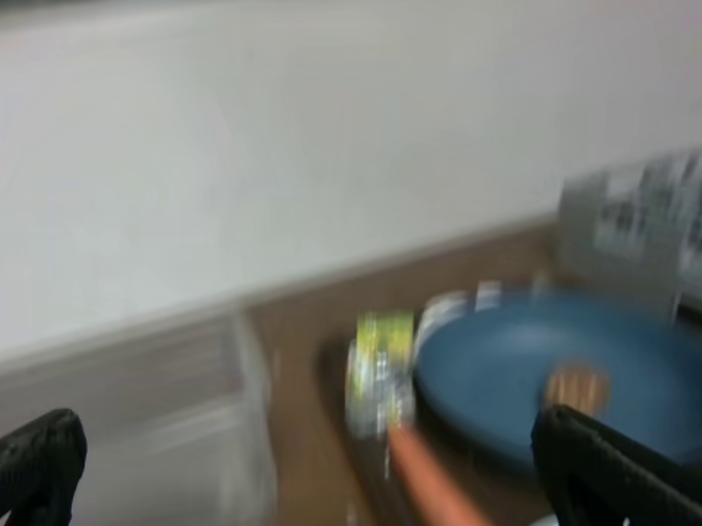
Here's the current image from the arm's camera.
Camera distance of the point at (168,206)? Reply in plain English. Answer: I'd estimate 568 mm.
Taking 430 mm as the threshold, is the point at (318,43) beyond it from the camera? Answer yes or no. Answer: yes
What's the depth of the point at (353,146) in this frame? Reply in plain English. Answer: 628 mm.
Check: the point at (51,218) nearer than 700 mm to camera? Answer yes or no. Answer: yes
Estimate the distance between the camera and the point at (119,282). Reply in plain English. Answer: Roughly 574 mm from the viewpoint.
